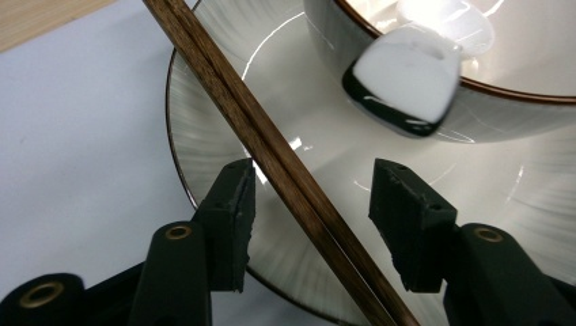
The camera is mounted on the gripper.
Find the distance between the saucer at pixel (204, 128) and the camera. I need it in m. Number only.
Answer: 0.121
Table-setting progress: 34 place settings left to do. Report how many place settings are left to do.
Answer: There are 34 place settings left to do.
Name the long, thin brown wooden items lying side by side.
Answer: They are a pair of chopsticks.
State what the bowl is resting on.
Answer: The bowl is resting on a plate.
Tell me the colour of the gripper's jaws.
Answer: The gripper's jaws are black.
